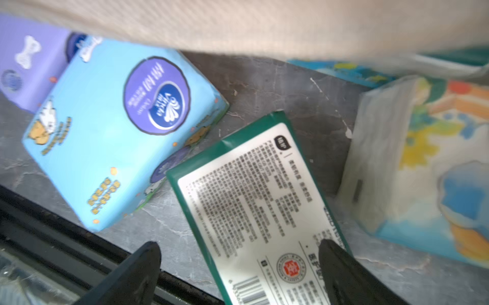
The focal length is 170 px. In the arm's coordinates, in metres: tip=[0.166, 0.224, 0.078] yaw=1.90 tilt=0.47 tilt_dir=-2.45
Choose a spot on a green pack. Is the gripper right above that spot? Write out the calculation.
Green pack: pixel (257, 212)
Where the gripper would land: (243, 240)
Error right in the image ≈ 0.009 m
Error up in the image ≈ 0.017 m
Image right, in the arm's axes = (cos(yaw), sin(yaw)) = (cos(1.90), sin(1.90)) = (-0.323, 0.946)
Image up, in the arm's axes = (-sin(yaw), cos(yaw)) = (-0.946, -0.323)
Move = error right × image right + error up × image up = 0.009 × (-0.323, 0.946) + 0.017 × (-0.946, -0.323) = (-0.019, 0.003) m
Target = tip + move = (0.166, 0.224) + (-0.019, 0.003) = (0.147, 0.227) m
Length of the move = √((-0.019)² + 0.003²) = 0.019 m
Lined up (within 0.02 m)? 0.019 < 0.02, so yes
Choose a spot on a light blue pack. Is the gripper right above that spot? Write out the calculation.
Light blue pack: pixel (131, 106)
Where the gripper would land: (243, 240)
Error right in the image ≈ -0.076 m
Error up in the image ≈ 0.079 m
Image right, in the arm's axes = (cos(yaw), sin(yaw)) = (cos(1.90), sin(1.90)) = (-0.323, 0.946)
Image up, in the arm's axes = (-sin(yaw), cos(yaw)) = (-0.946, -0.323)
Move = error right × image right + error up × image up = -0.076 × (-0.323, 0.946) + 0.079 × (-0.946, -0.323) = (-0.050, -0.097) m
Target = tip + move = (0.166, 0.224) + (-0.050, -0.097) = (0.116, 0.127) m
Length of the move = √((-0.050)² + (-0.097)²) = 0.109 m
Lined up (within 0.02 m)? 0.109 ≥ 0.02, so no
